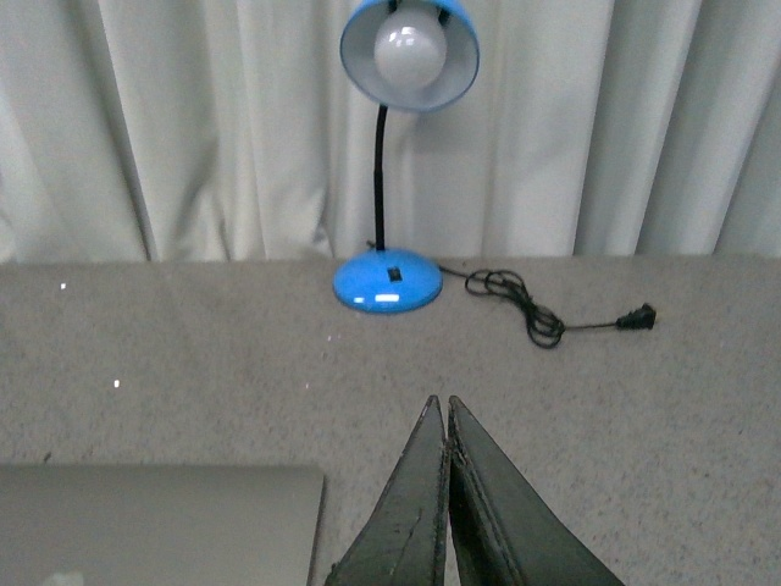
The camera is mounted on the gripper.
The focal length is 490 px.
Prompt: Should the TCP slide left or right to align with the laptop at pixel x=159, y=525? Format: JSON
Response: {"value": "left"}

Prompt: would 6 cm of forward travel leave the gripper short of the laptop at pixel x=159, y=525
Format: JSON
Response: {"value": true}

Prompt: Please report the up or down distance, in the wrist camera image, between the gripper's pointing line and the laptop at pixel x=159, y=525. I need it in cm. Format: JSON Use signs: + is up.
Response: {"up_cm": -24.2}

